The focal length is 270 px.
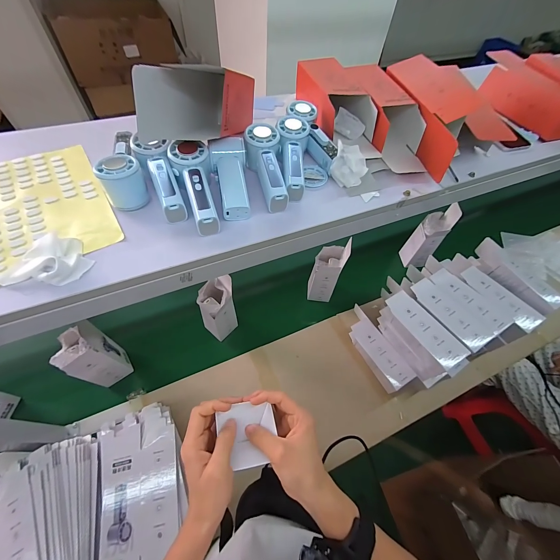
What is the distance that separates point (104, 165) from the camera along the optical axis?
36.2 centimetres

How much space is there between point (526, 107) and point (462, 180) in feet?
0.995

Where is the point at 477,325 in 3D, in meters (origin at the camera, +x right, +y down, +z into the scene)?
(0.447, 0.103, 0.609)

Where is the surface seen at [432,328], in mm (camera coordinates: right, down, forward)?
(345, 109, 607)

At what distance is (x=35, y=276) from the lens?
325mm

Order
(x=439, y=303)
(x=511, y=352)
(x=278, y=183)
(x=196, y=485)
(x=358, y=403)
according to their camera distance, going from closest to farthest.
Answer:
(x=196, y=485)
(x=278, y=183)
(x=439, y=303)
(x=358, y=403)
(x=511, y=352)

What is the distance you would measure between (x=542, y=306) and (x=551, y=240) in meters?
0.593

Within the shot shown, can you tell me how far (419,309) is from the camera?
0.634m

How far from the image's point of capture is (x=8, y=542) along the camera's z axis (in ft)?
1.514

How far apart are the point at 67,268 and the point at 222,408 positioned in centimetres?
25.7

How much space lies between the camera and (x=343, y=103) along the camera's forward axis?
53.2cm

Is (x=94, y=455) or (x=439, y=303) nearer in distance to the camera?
(x=94, y=455)

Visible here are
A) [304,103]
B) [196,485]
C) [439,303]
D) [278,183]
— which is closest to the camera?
[196,485]

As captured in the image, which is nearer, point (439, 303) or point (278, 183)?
point (278, 183)

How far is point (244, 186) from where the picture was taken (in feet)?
1.354

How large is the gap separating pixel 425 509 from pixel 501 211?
1.169 metres

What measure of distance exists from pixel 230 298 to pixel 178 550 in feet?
1.479

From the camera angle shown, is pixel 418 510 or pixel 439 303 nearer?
pixel 439 303

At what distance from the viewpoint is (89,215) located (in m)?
0.392

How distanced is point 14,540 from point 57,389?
0.302m

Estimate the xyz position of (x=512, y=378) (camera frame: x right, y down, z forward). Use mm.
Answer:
(811, 344, 936)

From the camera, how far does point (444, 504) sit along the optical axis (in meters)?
0.900

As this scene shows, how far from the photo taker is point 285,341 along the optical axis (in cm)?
78.4
